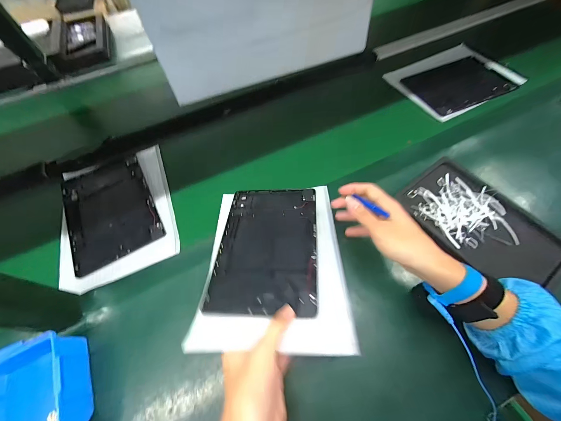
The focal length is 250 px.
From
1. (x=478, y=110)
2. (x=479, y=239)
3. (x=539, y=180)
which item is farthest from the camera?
(x=539, y=180)

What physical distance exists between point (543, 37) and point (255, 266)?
3.839 ft

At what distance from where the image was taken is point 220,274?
1.192 ft

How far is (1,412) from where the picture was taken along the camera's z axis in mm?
312

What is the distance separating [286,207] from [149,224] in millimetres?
257

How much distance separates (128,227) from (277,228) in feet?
0.924

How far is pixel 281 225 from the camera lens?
0.418m

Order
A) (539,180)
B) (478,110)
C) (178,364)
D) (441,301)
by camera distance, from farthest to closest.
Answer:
(539,180) → (478,110) → (178,364) → (441,301)

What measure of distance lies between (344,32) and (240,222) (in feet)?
1.443

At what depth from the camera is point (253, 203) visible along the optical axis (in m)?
0.458

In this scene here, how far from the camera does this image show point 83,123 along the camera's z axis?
72.1 centimetres

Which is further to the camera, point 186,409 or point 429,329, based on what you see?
point 429,329

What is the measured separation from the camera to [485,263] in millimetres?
419

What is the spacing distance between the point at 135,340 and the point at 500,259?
58.0 centimetres

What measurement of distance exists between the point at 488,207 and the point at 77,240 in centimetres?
72.2

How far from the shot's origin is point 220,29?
1.383 feet

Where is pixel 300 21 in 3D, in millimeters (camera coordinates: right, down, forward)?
(34, -329, 427)

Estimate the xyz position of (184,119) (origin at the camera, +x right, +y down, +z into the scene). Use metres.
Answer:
(-0.220, -0.209, 0.565)

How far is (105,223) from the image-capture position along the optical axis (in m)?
0.462

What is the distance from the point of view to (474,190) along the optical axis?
437 millimetres

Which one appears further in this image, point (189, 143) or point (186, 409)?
point (189, 143)

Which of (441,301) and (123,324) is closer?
(441,301)

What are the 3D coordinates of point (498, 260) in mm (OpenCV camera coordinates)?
(356, 82, 401)
